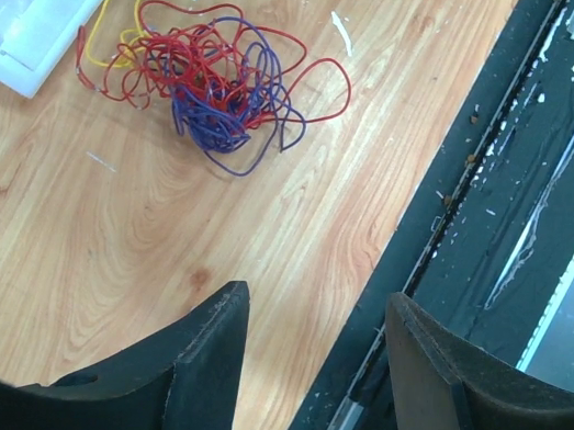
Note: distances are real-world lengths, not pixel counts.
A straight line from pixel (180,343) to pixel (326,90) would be 29.1 cm long.
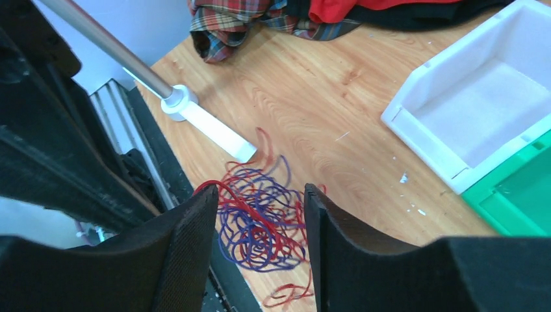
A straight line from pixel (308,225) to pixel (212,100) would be 38.6 cm long.
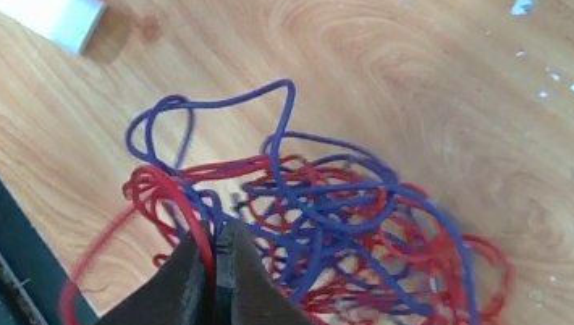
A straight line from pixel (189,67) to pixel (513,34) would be 14.5 cm long.
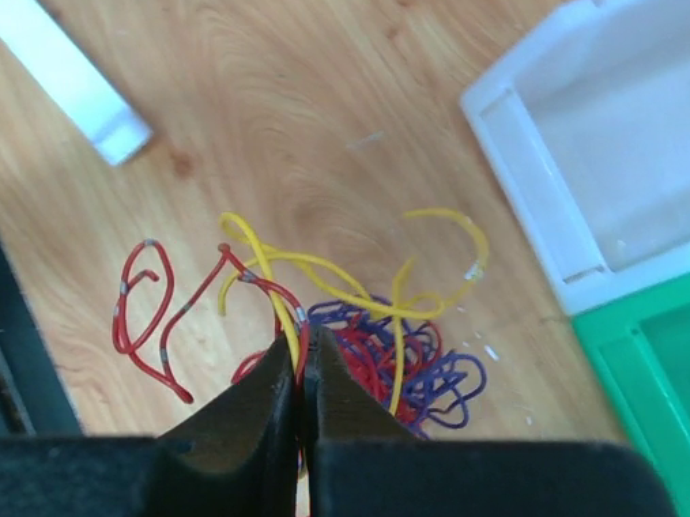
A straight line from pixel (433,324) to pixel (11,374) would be 24.7 cm long.
